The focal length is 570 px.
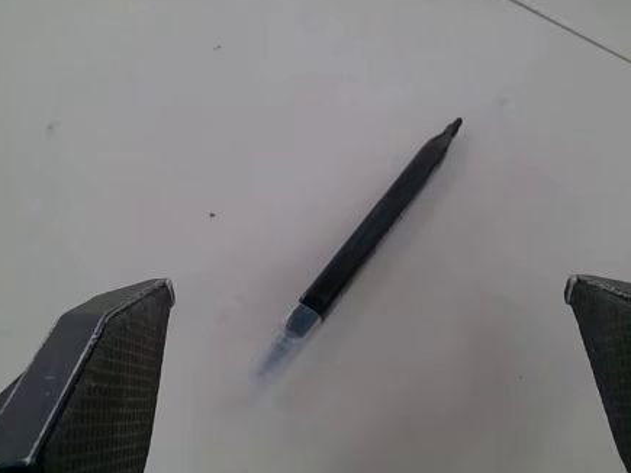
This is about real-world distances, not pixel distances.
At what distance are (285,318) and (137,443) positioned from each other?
11.1cm

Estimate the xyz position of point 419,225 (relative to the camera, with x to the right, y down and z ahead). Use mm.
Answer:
(38, -4, 211)

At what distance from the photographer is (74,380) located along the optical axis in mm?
63

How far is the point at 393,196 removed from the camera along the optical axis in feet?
0.66

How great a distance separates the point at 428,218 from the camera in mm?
213

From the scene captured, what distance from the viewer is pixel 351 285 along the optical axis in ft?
0.63

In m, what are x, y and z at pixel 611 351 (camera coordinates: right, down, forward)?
(0.046, 0.018, 0.091)

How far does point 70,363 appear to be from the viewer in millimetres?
65

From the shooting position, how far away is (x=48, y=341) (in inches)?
2.75

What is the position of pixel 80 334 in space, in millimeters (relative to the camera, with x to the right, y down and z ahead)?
(-30, 12, 70)

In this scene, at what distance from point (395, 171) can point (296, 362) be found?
0.291 feet

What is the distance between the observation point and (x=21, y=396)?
0.199 feet

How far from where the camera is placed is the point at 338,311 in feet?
0.62

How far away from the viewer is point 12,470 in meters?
0.05
